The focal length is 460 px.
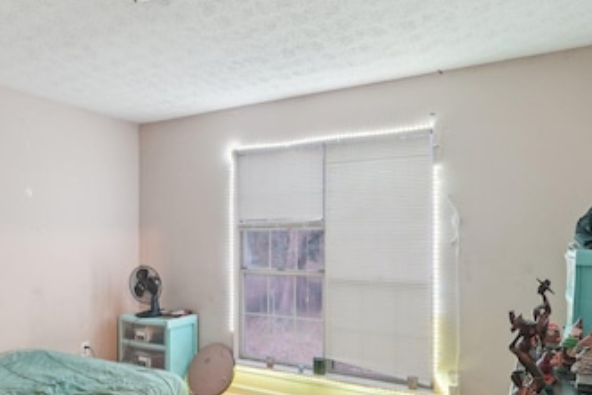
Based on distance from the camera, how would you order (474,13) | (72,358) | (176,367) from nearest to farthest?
(474,13) → (72,358) → (176,367)

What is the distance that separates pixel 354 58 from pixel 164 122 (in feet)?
7.17

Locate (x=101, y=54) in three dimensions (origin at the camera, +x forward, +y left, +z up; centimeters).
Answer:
(282, 124, 88)

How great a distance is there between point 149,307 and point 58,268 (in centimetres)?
91

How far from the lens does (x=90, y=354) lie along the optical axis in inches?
151

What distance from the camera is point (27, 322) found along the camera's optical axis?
3385 millimetres

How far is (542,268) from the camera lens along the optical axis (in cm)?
318

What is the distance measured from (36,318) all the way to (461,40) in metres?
3.63

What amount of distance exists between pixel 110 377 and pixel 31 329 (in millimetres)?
1101

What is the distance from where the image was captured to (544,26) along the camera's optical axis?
9.21 ft

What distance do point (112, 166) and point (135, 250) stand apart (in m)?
0.88

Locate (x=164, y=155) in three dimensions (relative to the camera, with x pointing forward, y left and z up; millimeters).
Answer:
(4497, 1342, 405)

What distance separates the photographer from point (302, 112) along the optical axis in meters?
3.96

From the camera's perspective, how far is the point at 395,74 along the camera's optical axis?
3.51m

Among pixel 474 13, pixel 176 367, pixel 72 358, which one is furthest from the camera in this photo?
pixel 176 367

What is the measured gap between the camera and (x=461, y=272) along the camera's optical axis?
11.0ft

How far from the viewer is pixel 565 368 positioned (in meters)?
1.81

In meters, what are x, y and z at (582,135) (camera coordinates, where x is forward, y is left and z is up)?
(3.14, -1.70, 0.36)

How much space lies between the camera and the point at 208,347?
13.3 feet

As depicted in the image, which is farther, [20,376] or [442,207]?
[442,207]

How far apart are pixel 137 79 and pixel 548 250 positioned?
2.98 m

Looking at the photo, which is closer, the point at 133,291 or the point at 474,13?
the point at 474,13

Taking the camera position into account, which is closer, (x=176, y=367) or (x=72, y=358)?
(x=72, y=358)
